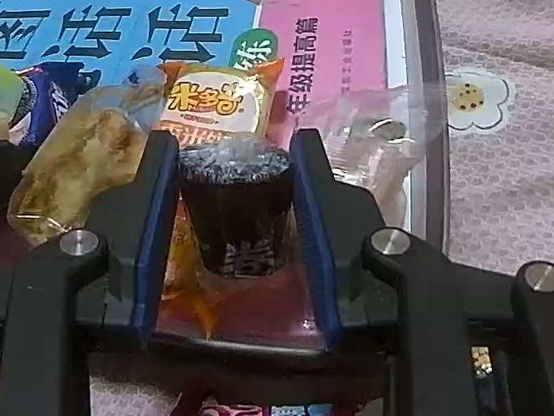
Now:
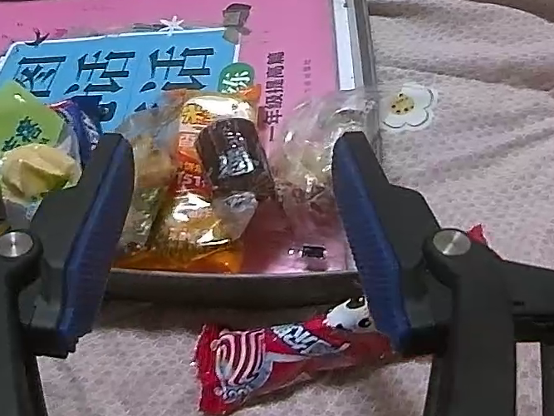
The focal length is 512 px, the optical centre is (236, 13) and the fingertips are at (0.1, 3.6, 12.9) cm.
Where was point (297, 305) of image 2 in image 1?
[299, 371]
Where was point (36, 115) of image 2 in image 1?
[0, 82]
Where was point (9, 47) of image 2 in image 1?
out of view
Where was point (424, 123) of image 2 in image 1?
[498, 125]
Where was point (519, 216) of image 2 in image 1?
out of view
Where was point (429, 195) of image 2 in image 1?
[504, 225]
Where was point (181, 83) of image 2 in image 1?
[184, 51]
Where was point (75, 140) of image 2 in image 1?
[36, 117]
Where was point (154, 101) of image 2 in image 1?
[143, 73]
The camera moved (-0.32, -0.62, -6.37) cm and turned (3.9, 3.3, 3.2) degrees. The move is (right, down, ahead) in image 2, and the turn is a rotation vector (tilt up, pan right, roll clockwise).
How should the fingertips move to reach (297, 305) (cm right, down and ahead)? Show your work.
Match in image 1: (299, 371)
Lens distortion: too large to triangulate
Depth ≈ 17.2 cm
Right of the camera ≈ 2.4 cm
Down from the camera ≈ 11.1 cm
Offset = (right, down, depth) - fingertips = (2.4, 11.1, 17.2) - (0.1, 3.6, 12.9) = (2.3, 7.5, 4.3) cm
Would the fingertips close on that exact spot? no
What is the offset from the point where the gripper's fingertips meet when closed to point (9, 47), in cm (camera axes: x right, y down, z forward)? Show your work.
Match in image 1: out of view, so can't triangulate
Depth ≈ 34.0 cm
Right of the camera ≈ -16.2 cm
Down from the camera ≈ 2.4 cm
Offset = (right, down, depth) - fingertips = (-16.2, 2.4, 34.0) - (0.1, 3.6, 12.9) = (-16.3, -1.2, 21.1) cm
Would the fingertips close on that exact spot? no
